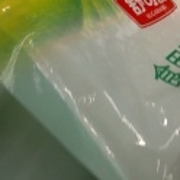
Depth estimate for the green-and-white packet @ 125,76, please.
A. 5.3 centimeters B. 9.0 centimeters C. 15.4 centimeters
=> B.
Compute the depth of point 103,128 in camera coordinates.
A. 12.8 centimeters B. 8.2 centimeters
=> B.
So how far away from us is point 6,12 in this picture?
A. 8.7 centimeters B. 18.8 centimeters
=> A.
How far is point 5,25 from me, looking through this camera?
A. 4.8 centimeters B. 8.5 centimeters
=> B.
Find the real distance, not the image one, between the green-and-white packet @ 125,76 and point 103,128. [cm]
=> 1.7 centimeters
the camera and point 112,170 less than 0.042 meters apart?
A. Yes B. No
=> B.
